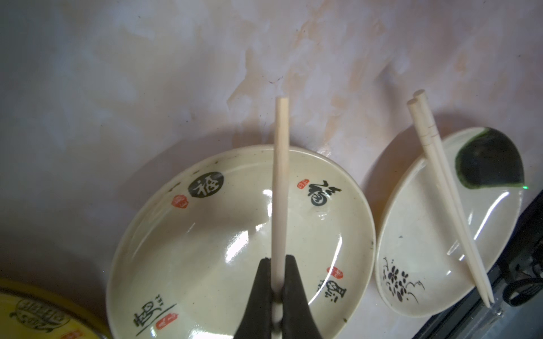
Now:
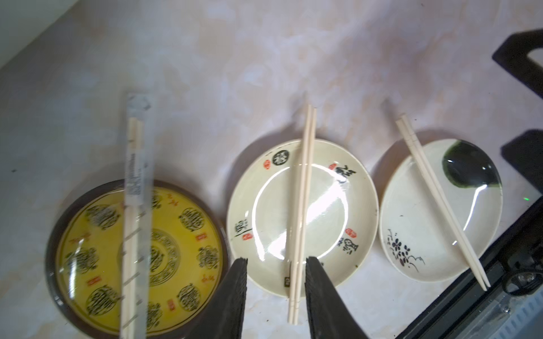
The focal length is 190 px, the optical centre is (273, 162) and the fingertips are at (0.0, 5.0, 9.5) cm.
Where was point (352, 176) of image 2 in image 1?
[335, 195]
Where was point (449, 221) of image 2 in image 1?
[461, 235]
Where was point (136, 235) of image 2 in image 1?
out of view
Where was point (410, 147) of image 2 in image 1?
[426, 147]
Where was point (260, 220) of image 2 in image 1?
[187, 288]
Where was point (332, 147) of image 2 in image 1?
[302, 157]
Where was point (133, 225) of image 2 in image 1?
out of view
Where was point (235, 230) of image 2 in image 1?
[135, 323]
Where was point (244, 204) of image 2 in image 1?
[145, 275]
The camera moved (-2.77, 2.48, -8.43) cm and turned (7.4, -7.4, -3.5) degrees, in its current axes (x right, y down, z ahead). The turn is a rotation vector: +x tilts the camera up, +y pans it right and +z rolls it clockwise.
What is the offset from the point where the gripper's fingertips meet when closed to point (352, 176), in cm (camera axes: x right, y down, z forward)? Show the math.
In image 1: (335, 195)
Lens distortion: small
With the camera's turn undone = (335, 195) rotated by (-7.4, 7.4, 3.5) degrees = (363, 228)
Parallax in y = 228 - 176 = 52 px
Pixels from centre = 228 - 162 = 66 px
Depth = (focal length * move down - pixels from centre * move ahead) / parallax = (190 * 2.48 - 66 * (-8.43)) / 52 = (471.2 - (-556.38)) / 52 = 1027.58 / 52 = 19.8 cm
Right of the camera = (x - centre x) * depth / focal length = (352 - 273) * 19.8 / 190 = 8.2 cm
Down from the camera = (y - centre y) * depth / focal length = (176 - 162) * 19.8 / 190 = 1.5 cm
Offset = (right, down, depth) - fingertips = (8.2, 1.5, 19.8) - (0.0, 5.0, 9.5) = (8.2, -3.5, 10.3) cm
Between the fingers? no
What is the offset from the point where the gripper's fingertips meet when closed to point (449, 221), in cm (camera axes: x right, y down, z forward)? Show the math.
In image 1: (461, 235)
Lens distortion: small
With the camera's turn undone = (461, 235) rotated by (-7.4, 7.4, 3.5) degrees = (527, 295)
Parallax in x = 527 - 449 = 78 px
Pixels from centre = 527 - 273 = 254 px
Depth = (focal length * move right - pixels from centre * move ahead) / parallax = (190 * (-2.77) - 254 * (-8.43)) / 78 = (-526.3 - (-2141.22)) / 78 = 1614.92 / 78 = 20.7 cm
Right of the camera: about 19.3 cm
Down from the camera: about 6.0 cm
Offset = (right, down, depth) - fingertips = (19.3, 6.0, 20.7) - (0.0, 5.0, 9.5) = (19.3, 1.0, 11.2) cm
Between the fingers? no
